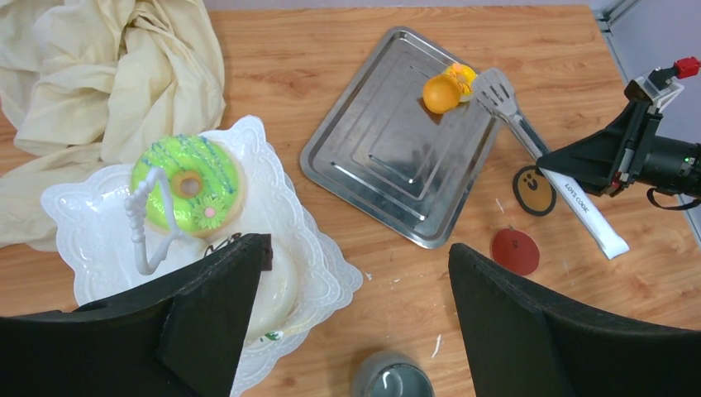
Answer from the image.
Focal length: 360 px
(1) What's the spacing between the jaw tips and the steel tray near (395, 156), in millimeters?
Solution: 442 millimeters.
